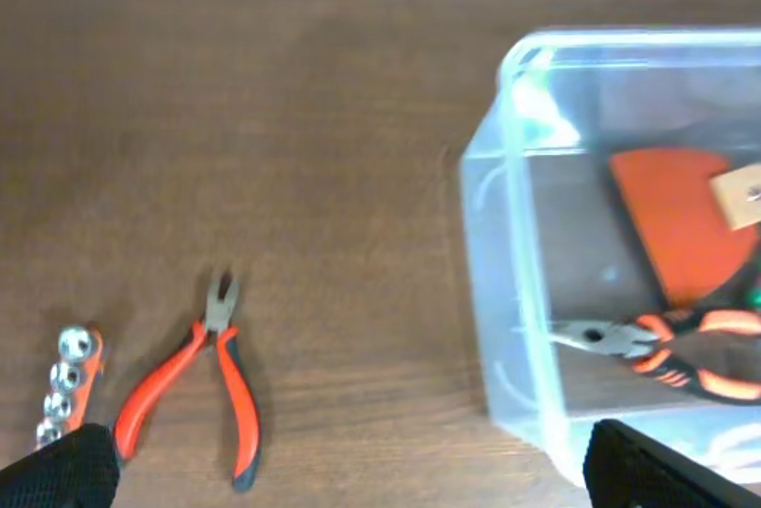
To bring the red-handled pliers at pixel (215, 326) and the gripper together by moving only the gripper, which way should it go in the camera view: right or left?
left

Is the red-handled pliers at pixel (215, 326) lost if only the right half of the frame is kept?
yes

